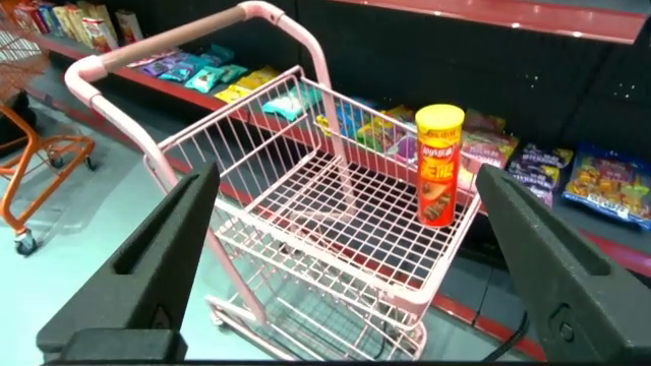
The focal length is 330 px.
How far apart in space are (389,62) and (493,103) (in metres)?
0.332

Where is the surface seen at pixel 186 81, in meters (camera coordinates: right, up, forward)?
(-0.544, 0.414, 1.259)

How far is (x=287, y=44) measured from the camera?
1.198 meters

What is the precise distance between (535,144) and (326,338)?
2.802 feet

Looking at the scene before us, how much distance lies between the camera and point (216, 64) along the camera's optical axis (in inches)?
51.13

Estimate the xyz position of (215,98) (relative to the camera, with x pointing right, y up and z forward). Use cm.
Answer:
(-40.3, 32.6, 117.2)

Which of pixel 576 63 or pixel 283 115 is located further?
pixel 283 115

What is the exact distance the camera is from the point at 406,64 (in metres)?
1.006

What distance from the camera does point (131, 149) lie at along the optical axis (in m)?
1.855

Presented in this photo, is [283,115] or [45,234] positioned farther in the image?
[45,234]

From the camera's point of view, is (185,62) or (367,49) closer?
(367,49)

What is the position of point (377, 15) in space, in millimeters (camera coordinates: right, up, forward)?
(146, 508, 960)

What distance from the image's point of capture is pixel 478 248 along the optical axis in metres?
1.137

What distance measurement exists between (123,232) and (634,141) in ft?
6.043

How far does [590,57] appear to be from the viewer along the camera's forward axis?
0.764 m

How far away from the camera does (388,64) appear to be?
3.402ft

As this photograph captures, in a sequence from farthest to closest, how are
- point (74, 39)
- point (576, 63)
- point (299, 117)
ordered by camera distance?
point (74, 39) → point (299, 117) → point (576, 63)

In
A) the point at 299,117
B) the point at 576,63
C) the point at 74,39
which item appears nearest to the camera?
the point at 576,63

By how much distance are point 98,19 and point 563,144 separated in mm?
1934

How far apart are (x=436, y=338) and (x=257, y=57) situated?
121.7 centimetres

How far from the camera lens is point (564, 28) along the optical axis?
50.6cm

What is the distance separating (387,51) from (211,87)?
0.640 m

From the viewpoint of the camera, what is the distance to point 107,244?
1.450 meters
